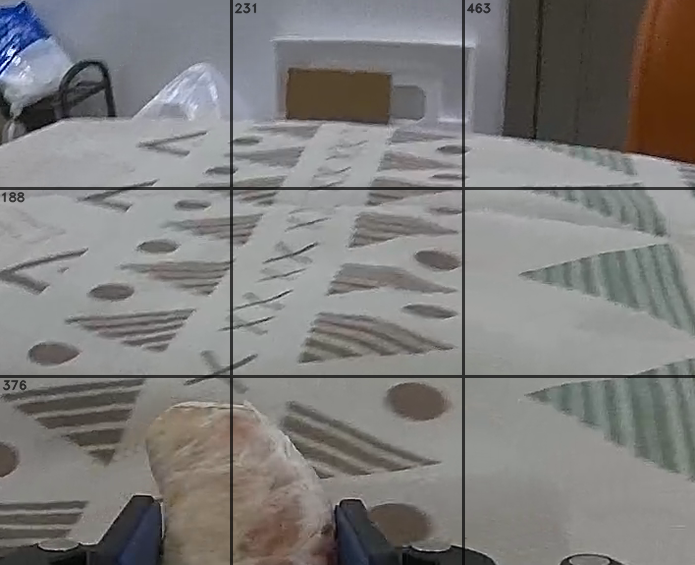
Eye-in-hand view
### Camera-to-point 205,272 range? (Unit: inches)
12.0 inches

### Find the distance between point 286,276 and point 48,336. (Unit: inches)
3.9 inches

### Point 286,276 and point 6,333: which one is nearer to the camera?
point 6,333

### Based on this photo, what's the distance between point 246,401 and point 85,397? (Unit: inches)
2.1 inches

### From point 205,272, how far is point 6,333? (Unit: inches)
3.4 inches

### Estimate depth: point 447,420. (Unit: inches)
8.7 inches

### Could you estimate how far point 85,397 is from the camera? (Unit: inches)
8.9 inches

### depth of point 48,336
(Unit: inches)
10.1 inches

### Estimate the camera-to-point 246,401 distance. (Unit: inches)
8.9 inches

